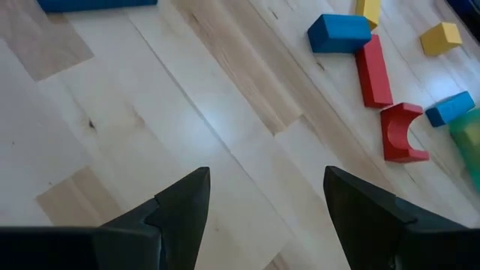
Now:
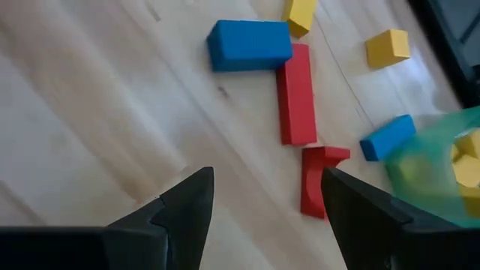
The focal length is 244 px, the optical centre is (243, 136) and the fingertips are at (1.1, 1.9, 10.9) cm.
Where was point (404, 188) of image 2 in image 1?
[471, 151]
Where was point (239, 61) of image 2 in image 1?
[337, 41]
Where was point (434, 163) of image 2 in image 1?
out of view
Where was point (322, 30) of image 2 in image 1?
[385, 28]
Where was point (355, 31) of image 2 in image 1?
[410, 28]
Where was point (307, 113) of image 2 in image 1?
[384, 82]
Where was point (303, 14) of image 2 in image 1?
[372, 13]
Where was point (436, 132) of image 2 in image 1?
out of view
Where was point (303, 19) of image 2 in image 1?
[372, 16]
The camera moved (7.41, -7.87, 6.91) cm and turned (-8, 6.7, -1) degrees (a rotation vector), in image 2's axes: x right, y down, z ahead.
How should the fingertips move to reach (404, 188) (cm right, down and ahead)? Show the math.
In image 1: (471, 151)
Lens distortion: small
With the camera's turn undone = (471, 151) rotated by (8, -6.7, 1) degrees = (423, 120)
Shift in y = 120 - 188 = -68 px
Pixels from centre = 120 - 136 = -16 px
Depth = (focal length × move down - pixels from centre × move ahead) / shift = (244 × (-7.87) - (-16) × 6.91) / (-68) = (-1920.28 - (-110.56)) / (-68) = -1809.72 / (-68) = 26.6 cm
Right of the camera ≈ 17.8 cm
Down from the camera ≈ 5.7 cm
From the fingertips = (right, down, depth) - fingertips = (17.8, 5.7, 26.6) - (1.1, 1.9, 10.9) = (16.7, 3.8, 15.7) cm
Between the fingers? no
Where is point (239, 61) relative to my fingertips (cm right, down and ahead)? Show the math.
In image 1: (337, 41)
Lens distortion: small
With the camera's turn undone = (337, 41) rotated by (8, -6.7, 1) degrees = (312, 5)
Shift in x = 312 - 239 = 73 px
Pixels from centre = 312 - 243 = 69 px
Depth = (focal length × move right - pixels from centre × move ahead) / shift = (244 × 7.41 - 69 × 6.91) / 73 = (1808.04 - 476.79) / 73 = 1331.25 / 73 = 18.2 cm
Right of the camera = (x - centre x) × depth / focal length = (239 - 243) × 18.2 / 244 = -0.3 cm
Down from the camera = (y - centre y) × depth / focal length = (61 - 136) × 18.2 / 244 = -5.6 cm
From the fingertips = (right, down, depth) - fingertips = (-0.3, -5.6, 18.2) - (1.1, 1.9, 10.9) = (-1.4, -7.5, 7.3) cm
Between the fingers? no
